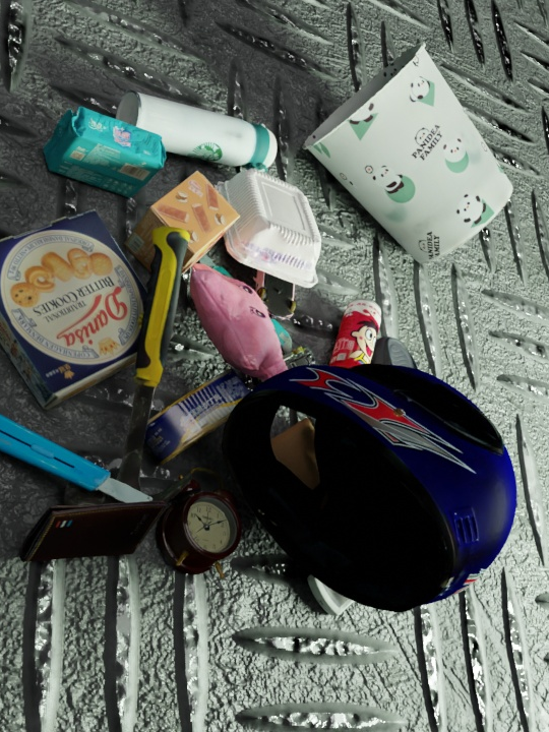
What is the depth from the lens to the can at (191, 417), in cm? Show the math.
Edges: (145, 450), (246, 380)
Actual size across the view ≈ 14.0 cm
Size in pixels = √((246 − 145)² + (450 − 380)²) = 123 px
Focal length ≈ 930 px
Distance from the camera = focal length × actual size / size in pixels = 930 × 14.0 / 123 = 105.9 cm
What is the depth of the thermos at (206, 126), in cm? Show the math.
Edges: (116, 111), (277, 153)
Actual size across the view ≈ 22.3 cm
Size in pixels = √((277 − 116)² + (153 − 111)²) = 166 px
Distance from the camera = focal length × actual size / size in pixels = 930 × 22.3 / 166 = 124.9 cm
